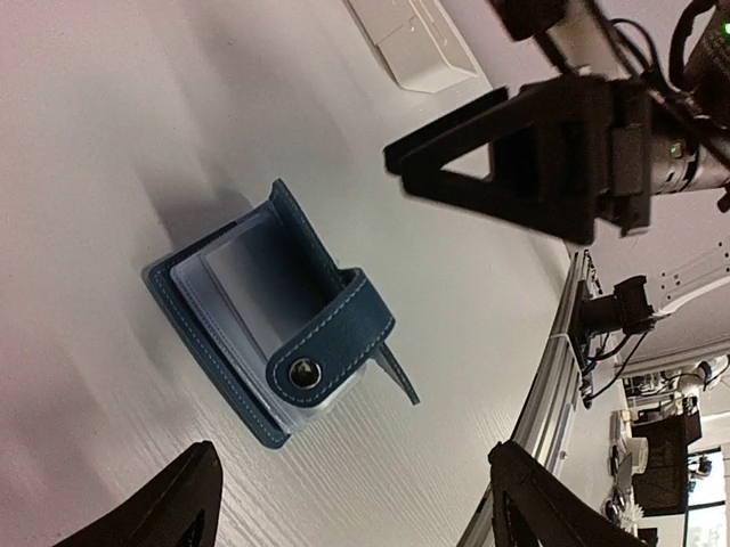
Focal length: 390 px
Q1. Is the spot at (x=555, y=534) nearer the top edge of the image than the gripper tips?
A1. No.

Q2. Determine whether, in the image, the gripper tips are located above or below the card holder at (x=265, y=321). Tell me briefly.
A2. In the image, the gripper tips are below the card holder at (x=265, y=321).

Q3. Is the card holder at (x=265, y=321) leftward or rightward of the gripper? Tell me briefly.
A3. I'm going with left.

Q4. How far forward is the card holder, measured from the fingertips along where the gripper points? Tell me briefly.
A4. 91 millimetres more.

